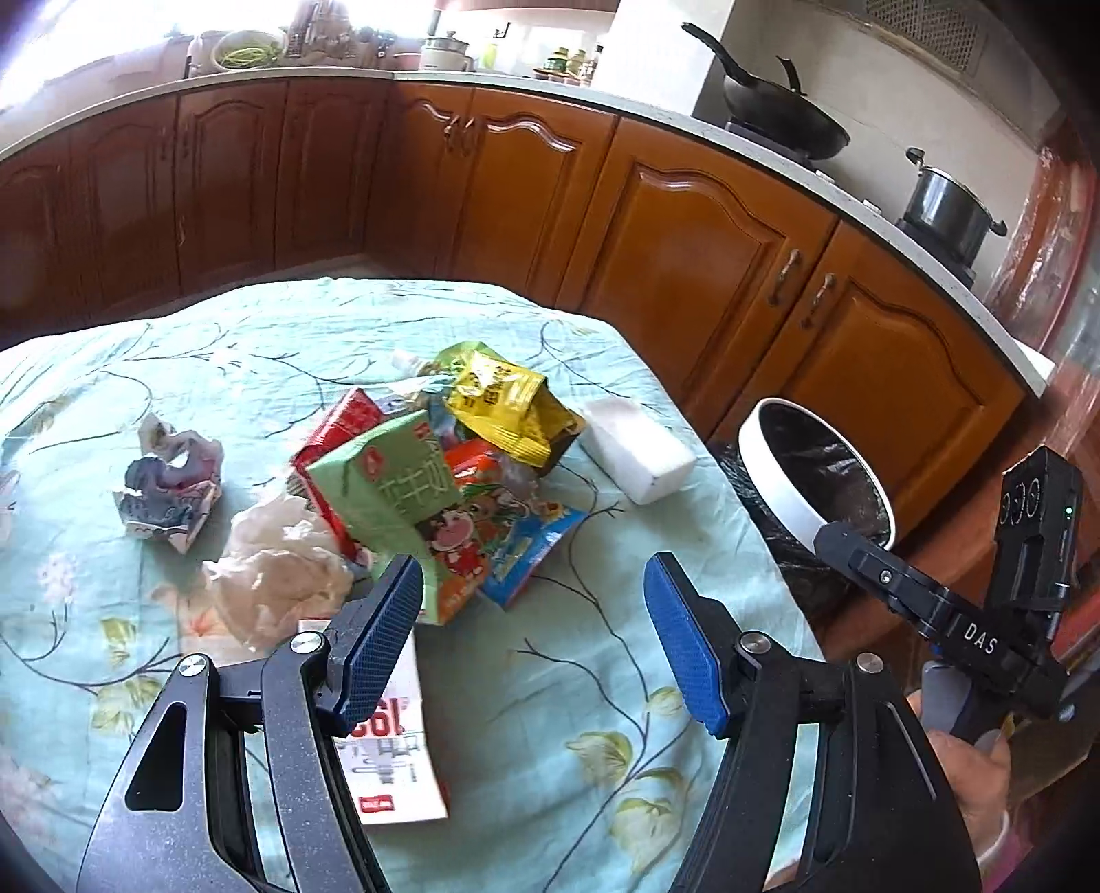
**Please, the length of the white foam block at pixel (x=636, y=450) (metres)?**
Approximately 0.086 m.

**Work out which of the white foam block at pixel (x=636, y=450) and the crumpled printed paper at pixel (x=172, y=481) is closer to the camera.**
The crumpled printed paper.

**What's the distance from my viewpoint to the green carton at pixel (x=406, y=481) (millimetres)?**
Approximately 161 mm.

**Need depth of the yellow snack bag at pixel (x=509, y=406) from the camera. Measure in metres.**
Approximately 0.216 m.

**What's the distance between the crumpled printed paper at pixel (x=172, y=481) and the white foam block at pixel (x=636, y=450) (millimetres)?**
Approximately 268 mm.

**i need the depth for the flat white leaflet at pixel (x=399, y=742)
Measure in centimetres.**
Approximately 12.2 cm.

